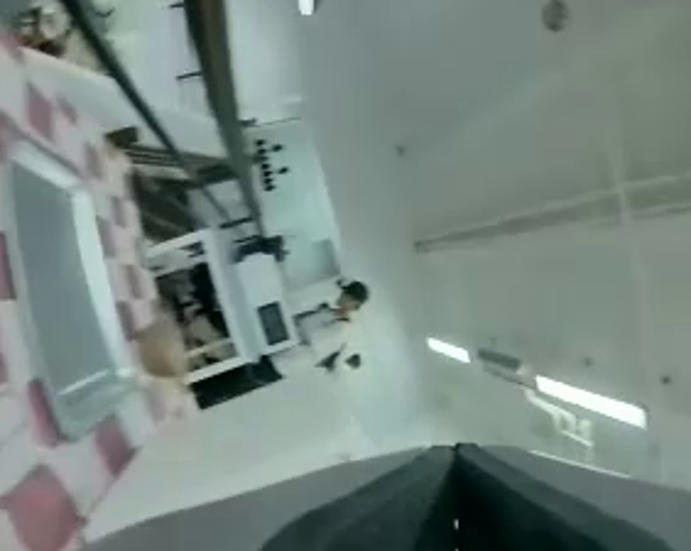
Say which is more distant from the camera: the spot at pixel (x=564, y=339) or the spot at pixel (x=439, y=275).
the spot at pixel (x=439, y=275)
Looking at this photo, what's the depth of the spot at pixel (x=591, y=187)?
255 cm
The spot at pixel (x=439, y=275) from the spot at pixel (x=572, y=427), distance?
350 cm
